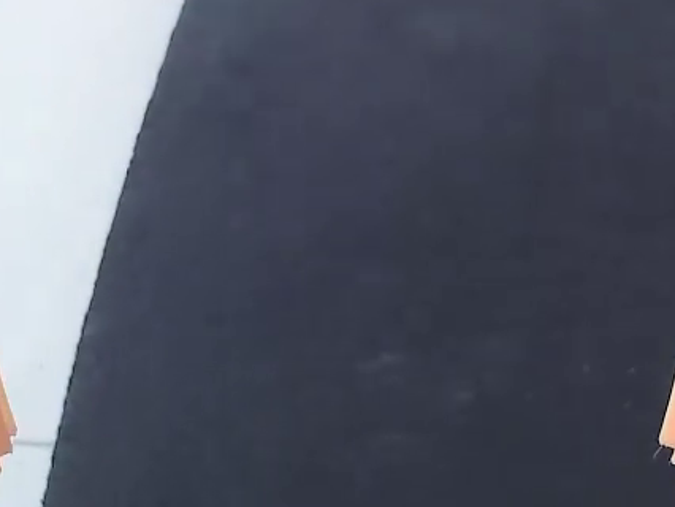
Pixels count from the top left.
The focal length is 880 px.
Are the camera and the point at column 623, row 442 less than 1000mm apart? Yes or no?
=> yes
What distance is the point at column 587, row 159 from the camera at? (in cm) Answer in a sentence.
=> In this image, the depth of the point at column 587, row 159 is roughly 57.9cm.
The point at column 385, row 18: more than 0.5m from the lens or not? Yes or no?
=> yes
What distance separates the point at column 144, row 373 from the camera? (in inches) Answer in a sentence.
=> The camera is separated from the point at column 144, row 373 by 19.1in.
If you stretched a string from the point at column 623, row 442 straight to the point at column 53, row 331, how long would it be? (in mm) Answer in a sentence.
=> The vector from the point at column 623, row 442 to the point at column 53, row 331 has a length of 338mm.
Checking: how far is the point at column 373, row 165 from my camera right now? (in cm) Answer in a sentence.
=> The z-distance from the camera to the point at column 373, row 165 is 58.9cm.
